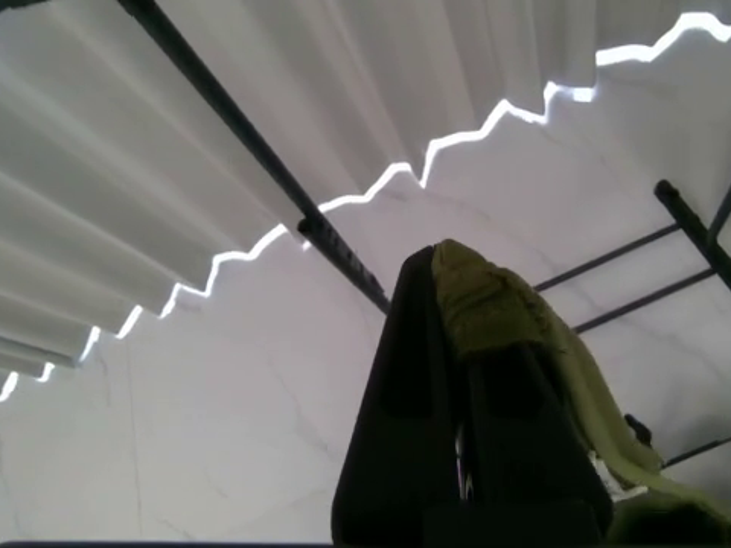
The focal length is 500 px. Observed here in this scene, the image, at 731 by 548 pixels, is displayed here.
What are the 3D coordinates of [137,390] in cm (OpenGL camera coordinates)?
(-72.0, -37.3, -160.2)

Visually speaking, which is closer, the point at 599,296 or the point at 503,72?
the point at 599,296

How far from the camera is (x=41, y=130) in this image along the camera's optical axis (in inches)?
44.13

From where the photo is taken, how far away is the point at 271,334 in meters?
1.506

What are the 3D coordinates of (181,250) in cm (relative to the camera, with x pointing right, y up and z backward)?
(-56.7, 7.3, -156.8)

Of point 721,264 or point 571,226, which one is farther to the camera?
point 571,226

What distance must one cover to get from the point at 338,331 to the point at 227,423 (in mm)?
418

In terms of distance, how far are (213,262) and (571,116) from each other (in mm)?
1235

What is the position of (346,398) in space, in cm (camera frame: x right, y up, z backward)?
(-4.6, -33.8, -133.4)

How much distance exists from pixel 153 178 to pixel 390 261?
67.9 centimetres

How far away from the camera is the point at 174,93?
1.120 meters

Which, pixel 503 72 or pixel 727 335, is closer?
pixel 727 335

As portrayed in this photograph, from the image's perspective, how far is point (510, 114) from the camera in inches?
59.13

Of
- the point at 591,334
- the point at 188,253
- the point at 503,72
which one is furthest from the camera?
the point at 188,253

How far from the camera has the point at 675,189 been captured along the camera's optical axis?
1204 mm

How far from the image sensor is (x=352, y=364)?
136.8 cm

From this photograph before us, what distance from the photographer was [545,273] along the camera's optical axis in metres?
1.273

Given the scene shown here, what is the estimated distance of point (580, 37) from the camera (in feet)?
4.210

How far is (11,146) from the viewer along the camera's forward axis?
3.687 feet

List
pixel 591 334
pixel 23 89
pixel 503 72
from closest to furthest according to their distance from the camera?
pixel 23 89, pixel 591 334, pixel 503 72

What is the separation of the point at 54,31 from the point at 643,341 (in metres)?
1.401

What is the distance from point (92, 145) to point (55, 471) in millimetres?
1065

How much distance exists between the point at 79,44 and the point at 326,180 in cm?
71.2
